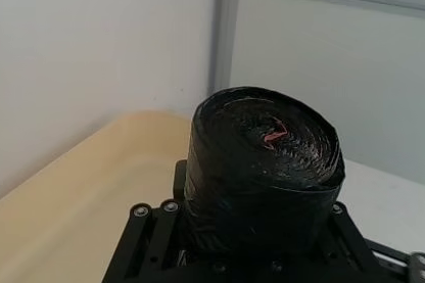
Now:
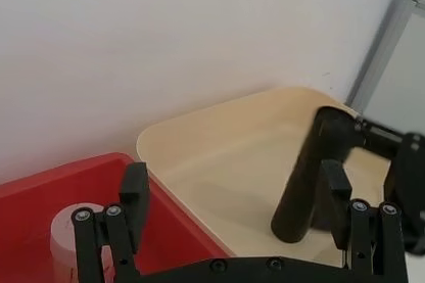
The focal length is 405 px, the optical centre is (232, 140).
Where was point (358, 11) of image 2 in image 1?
[180, 4]
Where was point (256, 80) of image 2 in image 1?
[81, 122]
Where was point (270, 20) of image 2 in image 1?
[66, 55]
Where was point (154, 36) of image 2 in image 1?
out of view
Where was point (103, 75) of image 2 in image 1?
out of view
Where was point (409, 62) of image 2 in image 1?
[254, 40]
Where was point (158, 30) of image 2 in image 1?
out of view
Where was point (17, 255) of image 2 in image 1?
out of view
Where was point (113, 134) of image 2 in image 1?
out of view
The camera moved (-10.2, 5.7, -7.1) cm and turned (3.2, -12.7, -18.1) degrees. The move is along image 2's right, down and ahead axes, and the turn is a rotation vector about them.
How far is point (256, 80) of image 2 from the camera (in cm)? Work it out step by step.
Same point in image 1: (81, 122)
Lens distortion: small
With the camera's turn undone = (81, 122) rotated by (-3.2, 12.7, 18.1) degrees = (185, 115)
Disparity in x = 185 - 256 = -71 px
Pixels from centre = 185 - 232 = -47 px
Depth = (focal length × move right - pixels from centre × move ahead) / disparity = (405 × (-10.2) - (-47) × (-7.1)) / (-71) = (-4131 - 333.7) / (-71) = -4464.7 / (-71) = 62.9 cm
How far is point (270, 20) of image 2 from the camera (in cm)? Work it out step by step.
Same point in image 1: (66, 55)
Lens distortion: small
With the camera's turn undone = (66, 55) rotated by (-3.2, 12.7, 18.1) degrees = (192, 52)
Disparity in x = 192 - 270 = -78 px
Pixels from centre = 192 - 232 = -40 px
Depth = (focal length × move right - pixels from centre × move ahead) / disparity = (405 × (-10.2) - (-40) × (-7.1)) / (-78) = (-4131 - 284) / (-78) = -4415 / (-78) = 56.6 cm
